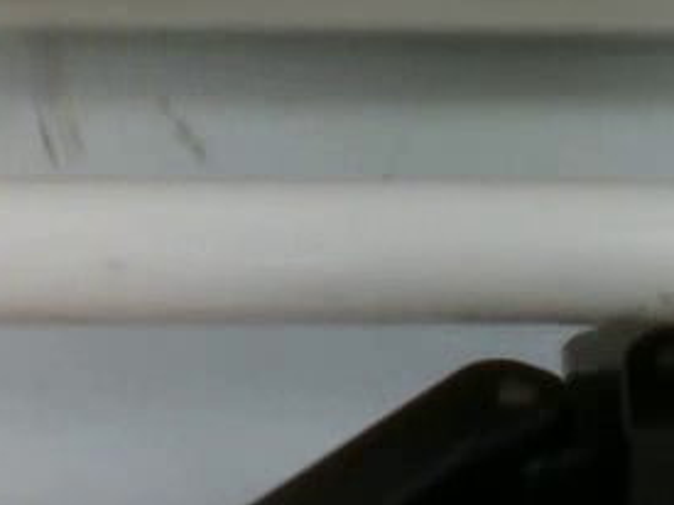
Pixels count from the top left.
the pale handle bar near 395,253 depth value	15.0 cm
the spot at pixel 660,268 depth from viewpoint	15.0 cm
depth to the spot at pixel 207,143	43.1 cm
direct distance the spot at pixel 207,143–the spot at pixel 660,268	29.1 cm
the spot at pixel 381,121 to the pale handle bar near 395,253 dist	28.6 cm
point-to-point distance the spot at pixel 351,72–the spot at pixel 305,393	10.7 cm
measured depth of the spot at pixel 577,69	44.3 cm
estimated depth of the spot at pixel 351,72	44.2 cm
